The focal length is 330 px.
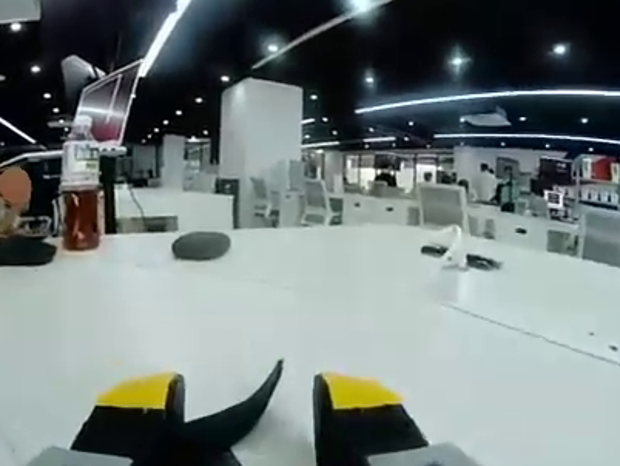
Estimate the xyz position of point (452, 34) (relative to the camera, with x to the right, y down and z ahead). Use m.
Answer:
(1.810, -2.294, 3.056)

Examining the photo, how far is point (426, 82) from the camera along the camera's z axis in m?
4.436

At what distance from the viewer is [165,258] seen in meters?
0.413

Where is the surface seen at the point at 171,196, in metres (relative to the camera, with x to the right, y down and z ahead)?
(-0.933, -0.253, 2.053)

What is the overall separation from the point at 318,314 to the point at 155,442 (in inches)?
8.50

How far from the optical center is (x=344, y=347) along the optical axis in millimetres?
211

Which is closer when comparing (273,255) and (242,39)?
(273,255)

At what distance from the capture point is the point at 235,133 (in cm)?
464.6

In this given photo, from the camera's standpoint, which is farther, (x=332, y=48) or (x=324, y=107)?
(x=324, y=107)

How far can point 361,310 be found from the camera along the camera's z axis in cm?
28.3

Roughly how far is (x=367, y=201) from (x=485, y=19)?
8.174 ft

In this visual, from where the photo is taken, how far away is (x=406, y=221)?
270.7 cm

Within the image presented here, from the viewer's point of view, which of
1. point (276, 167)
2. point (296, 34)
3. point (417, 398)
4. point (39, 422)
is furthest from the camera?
point (276, 167)

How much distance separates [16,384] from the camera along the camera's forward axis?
0.341ft

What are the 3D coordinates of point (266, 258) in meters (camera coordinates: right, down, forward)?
(-0.063, 0.036, 0.460)

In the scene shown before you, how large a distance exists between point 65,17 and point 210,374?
1.104 m

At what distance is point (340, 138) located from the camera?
5545 millimetres

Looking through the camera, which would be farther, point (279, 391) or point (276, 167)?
point (276, 167)

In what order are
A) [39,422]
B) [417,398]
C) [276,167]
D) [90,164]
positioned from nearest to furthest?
[39,422]
[417,398]
[90,164]
[276,167]

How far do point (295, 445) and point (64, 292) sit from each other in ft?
0.871

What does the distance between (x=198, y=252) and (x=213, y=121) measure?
5.392m

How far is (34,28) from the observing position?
2042 mm

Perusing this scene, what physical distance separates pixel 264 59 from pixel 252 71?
0.472 m
